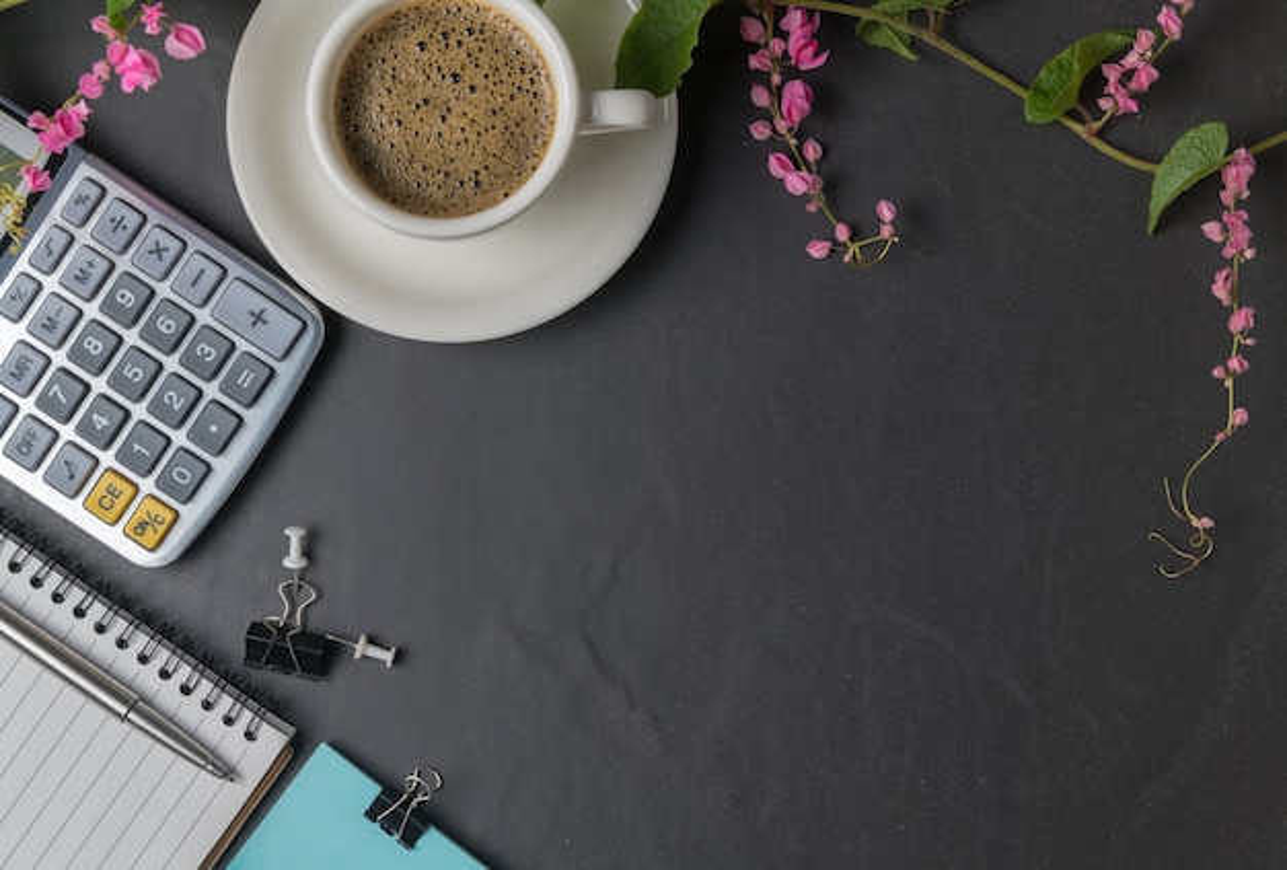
- the curled tendril at (1195, 539) physical width: 2 cm
- depth of the green leaf at (1187, 165): 67 cm
- the green leaf at (1187, 165) length: 4 cm
- the pink flowering vine at (1234, 358) measured length: 14 cm
